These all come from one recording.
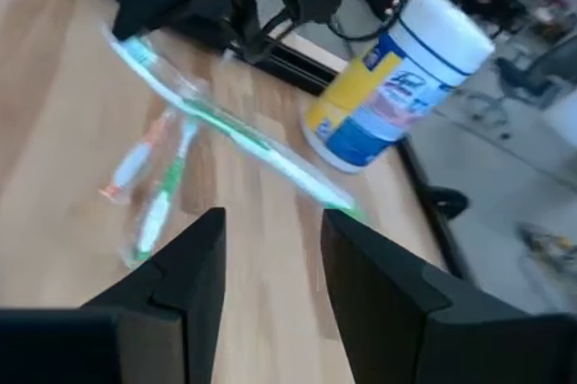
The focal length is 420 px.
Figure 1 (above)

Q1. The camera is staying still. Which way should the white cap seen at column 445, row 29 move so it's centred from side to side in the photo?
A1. Left.

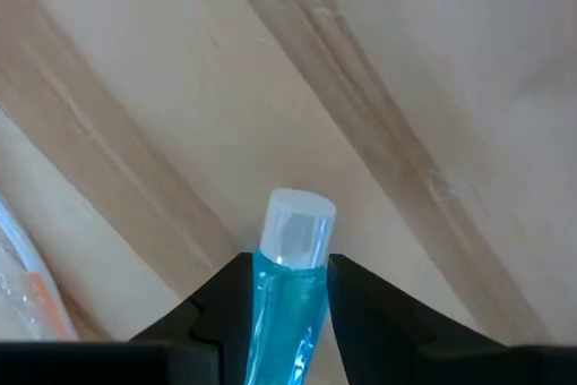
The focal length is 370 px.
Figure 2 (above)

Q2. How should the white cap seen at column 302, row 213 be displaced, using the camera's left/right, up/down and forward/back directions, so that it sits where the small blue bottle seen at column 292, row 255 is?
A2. Left by 0.3 cm; down by 1.4 cm; forward by 0.2 cm.

